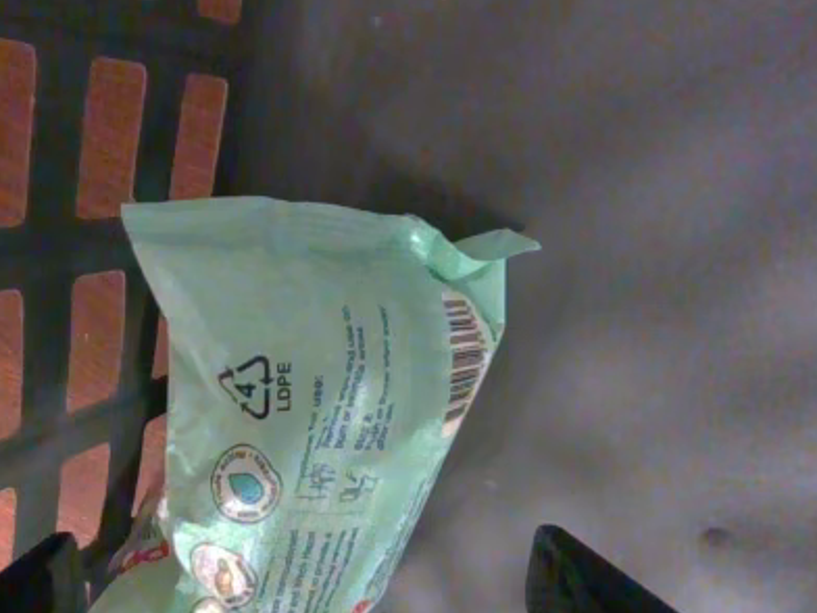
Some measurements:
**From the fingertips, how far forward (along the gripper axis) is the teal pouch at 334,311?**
about 0.03 m

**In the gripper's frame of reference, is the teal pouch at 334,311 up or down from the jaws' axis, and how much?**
up 0.03 m

